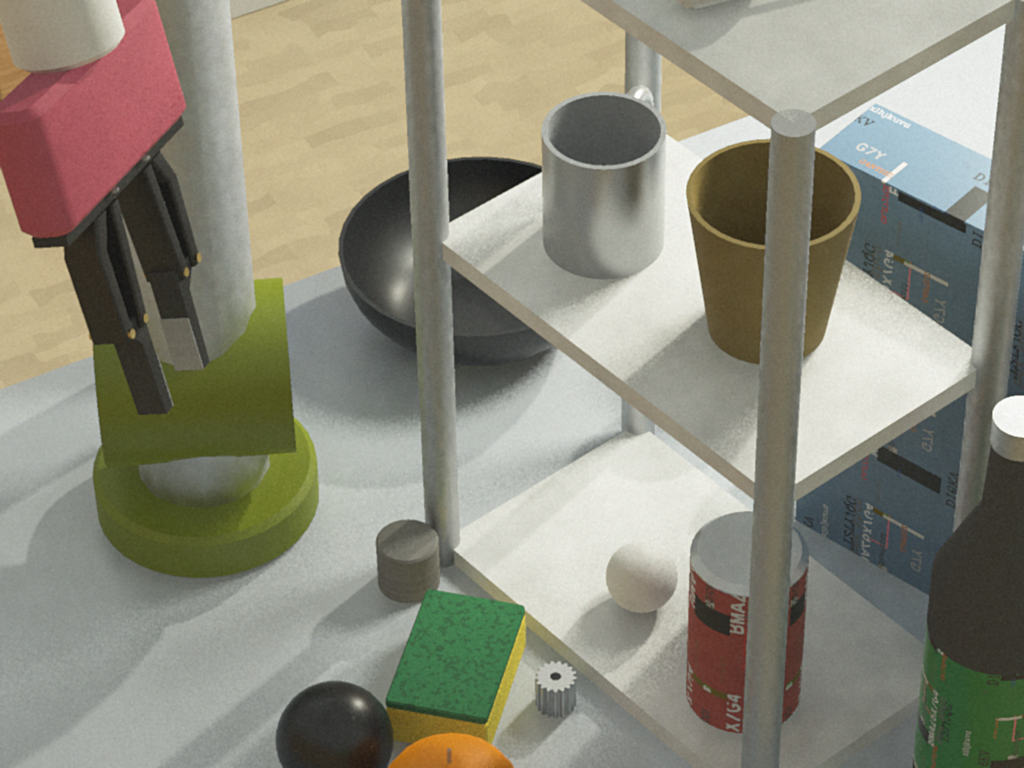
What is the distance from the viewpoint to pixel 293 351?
86.79 inches

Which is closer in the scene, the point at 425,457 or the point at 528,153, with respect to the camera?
the point at 425,457

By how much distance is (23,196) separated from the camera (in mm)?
1531

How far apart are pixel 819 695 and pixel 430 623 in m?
0.229

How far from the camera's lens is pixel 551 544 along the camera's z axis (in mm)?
2053

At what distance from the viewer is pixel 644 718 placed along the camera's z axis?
6.419 ft

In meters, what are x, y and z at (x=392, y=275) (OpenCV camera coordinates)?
(-0.079, -0.072, 2.236)

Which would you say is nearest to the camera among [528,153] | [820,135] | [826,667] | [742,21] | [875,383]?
[742,21]

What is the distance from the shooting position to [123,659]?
2.006 metres

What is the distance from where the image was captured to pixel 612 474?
2.097 m

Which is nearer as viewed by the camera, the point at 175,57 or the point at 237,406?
the point at 175,57

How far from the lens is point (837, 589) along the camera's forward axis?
2021 millimetres

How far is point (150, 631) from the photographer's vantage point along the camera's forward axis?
6.634ft

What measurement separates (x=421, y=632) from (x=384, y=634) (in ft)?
0.171

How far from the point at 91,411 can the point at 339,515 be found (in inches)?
7.43

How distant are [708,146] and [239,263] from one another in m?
0.505

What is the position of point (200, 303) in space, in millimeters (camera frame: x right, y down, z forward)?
(-179, -46, 1951)
